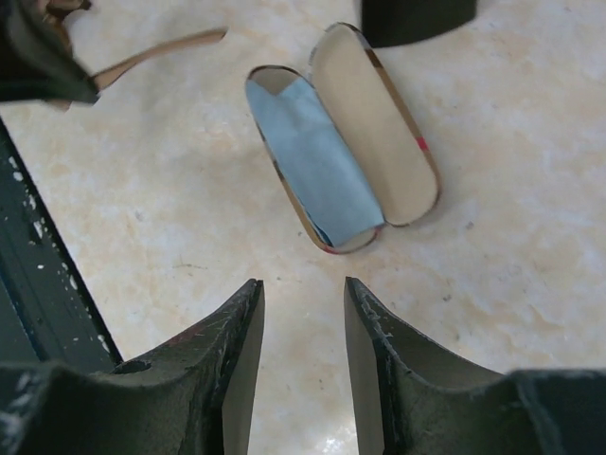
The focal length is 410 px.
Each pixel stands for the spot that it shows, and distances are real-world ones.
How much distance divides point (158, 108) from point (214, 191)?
0.098 metres

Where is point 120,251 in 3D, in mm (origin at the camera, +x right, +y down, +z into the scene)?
(-164, 22, 372)

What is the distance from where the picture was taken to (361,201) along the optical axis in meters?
0.306

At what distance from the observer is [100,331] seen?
367 millimetres

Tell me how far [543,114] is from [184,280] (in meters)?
0.315

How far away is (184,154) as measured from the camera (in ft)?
1.206

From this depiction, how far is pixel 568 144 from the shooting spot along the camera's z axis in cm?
29.3

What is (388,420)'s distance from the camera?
0.066 meters

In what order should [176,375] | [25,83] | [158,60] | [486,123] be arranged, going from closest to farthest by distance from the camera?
[176,375] < [25,83] < [486,123] < [158,60]

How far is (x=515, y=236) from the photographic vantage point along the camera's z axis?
0.295m

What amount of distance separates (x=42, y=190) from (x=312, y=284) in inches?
11.11

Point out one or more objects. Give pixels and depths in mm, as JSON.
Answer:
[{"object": "open case", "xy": [344, 142], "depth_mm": 314}]

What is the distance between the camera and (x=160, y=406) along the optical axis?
0.148ft

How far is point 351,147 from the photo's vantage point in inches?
12.99

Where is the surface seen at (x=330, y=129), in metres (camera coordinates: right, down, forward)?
(0.021, -0.074, 0.312)

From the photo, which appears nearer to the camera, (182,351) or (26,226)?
(182,351)

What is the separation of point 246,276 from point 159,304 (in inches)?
3.28

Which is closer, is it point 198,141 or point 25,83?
point 25,83
